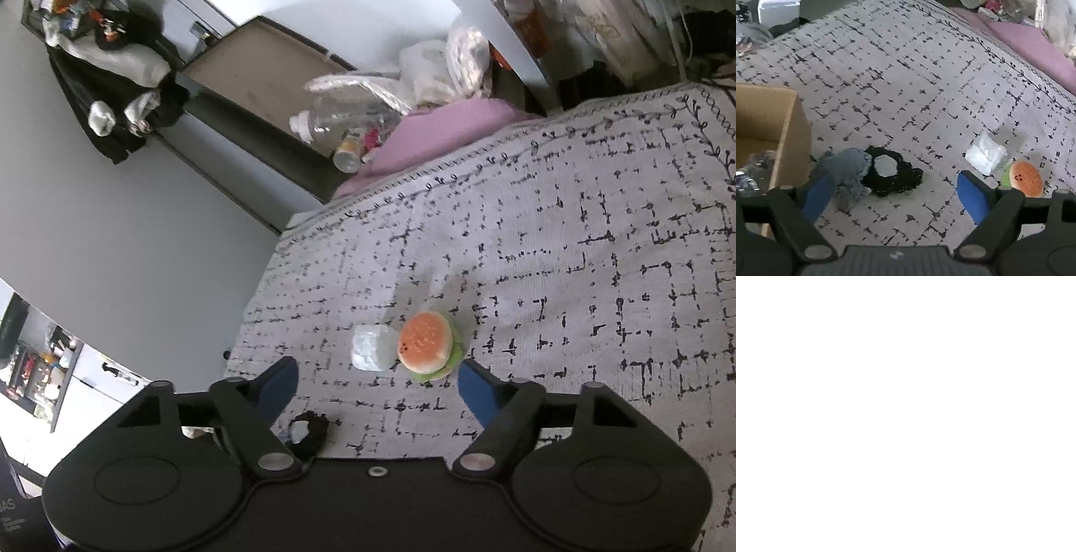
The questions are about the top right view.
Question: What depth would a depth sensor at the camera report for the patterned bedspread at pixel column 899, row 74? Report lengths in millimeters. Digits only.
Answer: 376

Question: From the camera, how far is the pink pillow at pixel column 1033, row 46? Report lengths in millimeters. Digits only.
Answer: 505

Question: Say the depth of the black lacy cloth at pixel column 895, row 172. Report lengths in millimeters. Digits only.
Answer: 284

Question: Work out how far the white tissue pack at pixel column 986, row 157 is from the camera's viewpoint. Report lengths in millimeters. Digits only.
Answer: 297

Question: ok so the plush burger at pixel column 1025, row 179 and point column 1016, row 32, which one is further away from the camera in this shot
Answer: point column 1016, row 32

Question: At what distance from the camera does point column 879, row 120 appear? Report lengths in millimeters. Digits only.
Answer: 334

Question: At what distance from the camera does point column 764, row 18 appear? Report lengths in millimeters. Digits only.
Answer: 970

